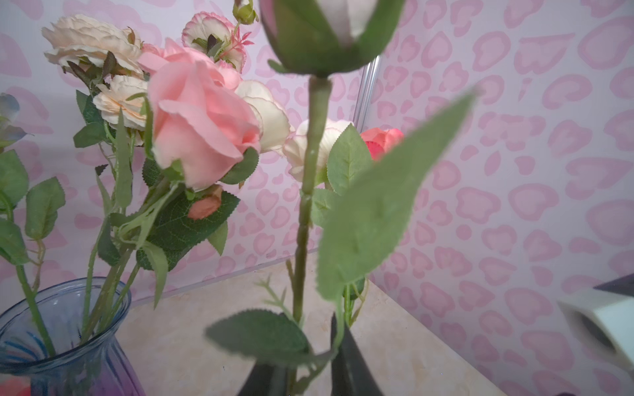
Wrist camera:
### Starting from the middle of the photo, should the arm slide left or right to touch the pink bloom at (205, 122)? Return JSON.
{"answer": "left"}

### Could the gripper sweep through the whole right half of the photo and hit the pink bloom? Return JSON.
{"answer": "no"}

